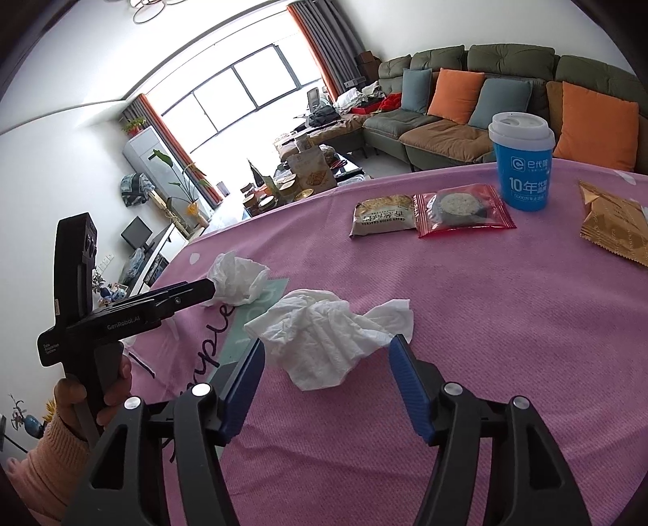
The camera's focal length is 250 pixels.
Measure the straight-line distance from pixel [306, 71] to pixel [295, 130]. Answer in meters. 1.930 meters.
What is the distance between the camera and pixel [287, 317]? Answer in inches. 5.8 inches.
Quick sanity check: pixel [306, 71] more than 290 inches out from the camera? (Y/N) N.
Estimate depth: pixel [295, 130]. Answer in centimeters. 293.4 centimeters.
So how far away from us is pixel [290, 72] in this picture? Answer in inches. 134.5 inches.
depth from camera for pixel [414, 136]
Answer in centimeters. 120.3 centimeters.
